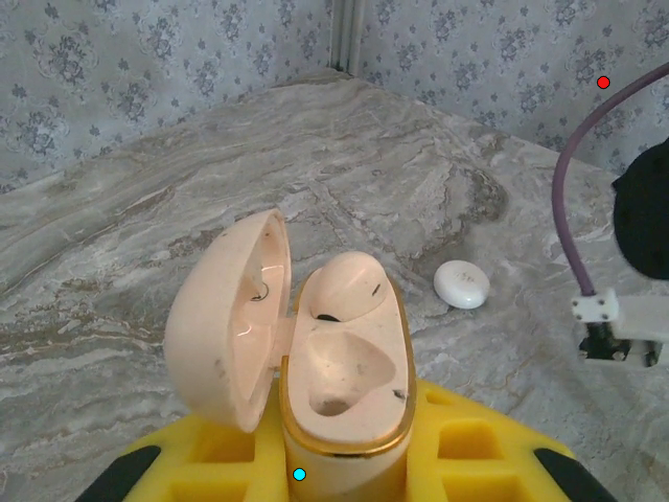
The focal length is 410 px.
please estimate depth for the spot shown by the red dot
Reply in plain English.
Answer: 58.0 cm from the camera.
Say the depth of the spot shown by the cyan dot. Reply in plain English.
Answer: The depth is 6.2 cm.
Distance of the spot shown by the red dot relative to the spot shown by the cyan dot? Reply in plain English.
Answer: I'd say 70.2 cm.
